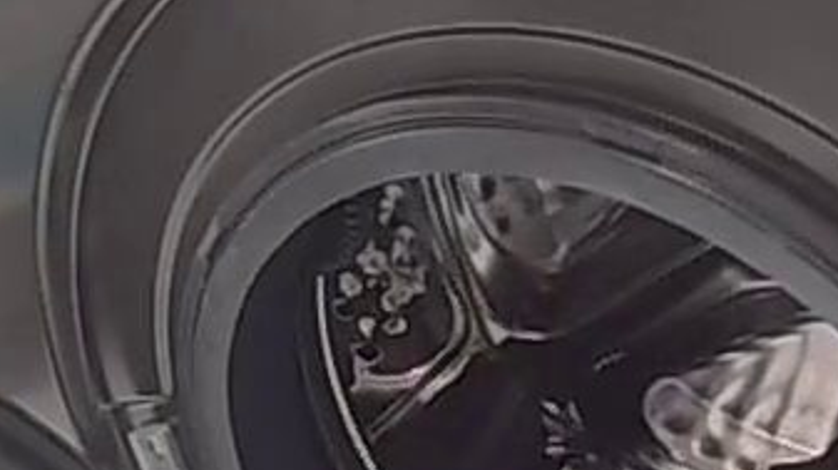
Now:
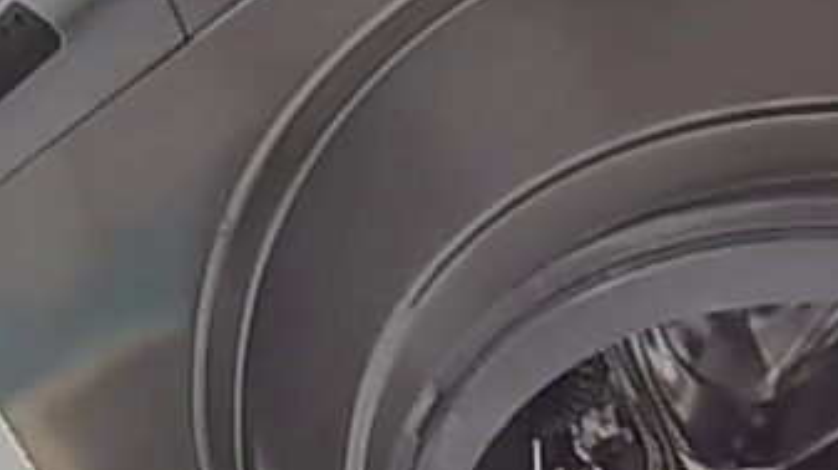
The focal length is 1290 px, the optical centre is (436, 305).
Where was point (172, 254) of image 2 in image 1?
[27, 109]
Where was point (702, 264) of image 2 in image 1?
[418, 140]
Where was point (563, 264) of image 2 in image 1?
[319, 130]
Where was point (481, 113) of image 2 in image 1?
[260, 16]
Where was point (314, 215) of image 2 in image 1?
[136, 84]
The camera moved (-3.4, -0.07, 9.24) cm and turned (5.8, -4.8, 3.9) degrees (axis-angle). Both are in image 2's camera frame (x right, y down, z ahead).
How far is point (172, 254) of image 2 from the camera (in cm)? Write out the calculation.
Match in image 1: (27, 109)
Lens distortion: too large to triangulate
Depth ≈ 36.6 cm
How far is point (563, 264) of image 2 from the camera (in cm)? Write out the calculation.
Match in image 1: (319, 130)
Lens distortion: small
Without the rotation = (319, 130) rotated by (-5.8, 4.8, -3.9) degrees = (421, 267)
Parallax in x = 421 - 563 = -142 px
Pixels from centre = 421 - 436 = -15 px
Depth = (focal length · move right - pixels from centre · move ahead) / parallax = (1290 · (-3.4) - (-15) · 9.24) / (-142) = (-4386 - (-138.6)) / (-142) = -4247.4 / (-142) = 29.9 cm
